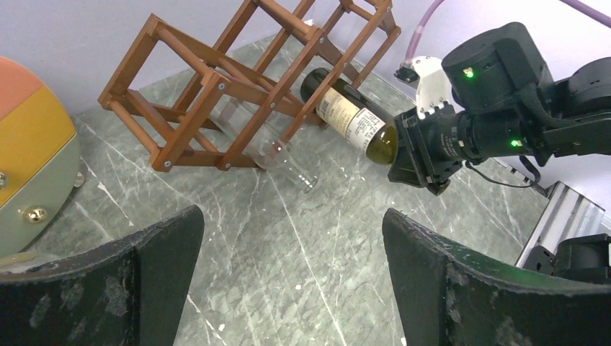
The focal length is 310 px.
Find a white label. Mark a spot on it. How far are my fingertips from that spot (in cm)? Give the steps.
Where the fingertips would meet: at (291, 211), depth ≈ 14.9 cm
White label: at (357, 124), depth ≈ 46.8 cm
Ahead = object depth - fingertip depth = 46.8 - 14.9 = 31.9 cm
Right of the fingertips ≈ 8.6 cm
Down from the fingertips ≈ -9.3 cm
Total distance = √(ahead² + right² + down²) = √(31.9² + 8.6² + (-9.3)²) = 34.3 cm
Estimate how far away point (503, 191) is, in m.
0.600
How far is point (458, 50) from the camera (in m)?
0.308
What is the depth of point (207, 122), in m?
0.500
